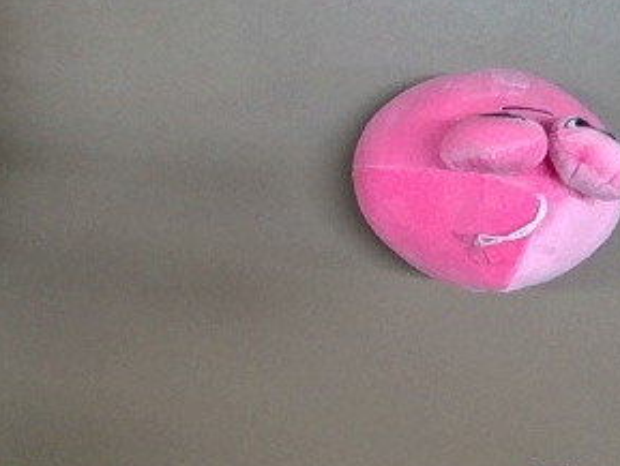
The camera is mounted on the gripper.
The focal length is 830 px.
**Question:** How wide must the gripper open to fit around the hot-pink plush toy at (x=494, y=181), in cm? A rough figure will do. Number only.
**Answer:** 16

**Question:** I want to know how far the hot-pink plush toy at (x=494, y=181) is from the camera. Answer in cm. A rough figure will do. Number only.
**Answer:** 50

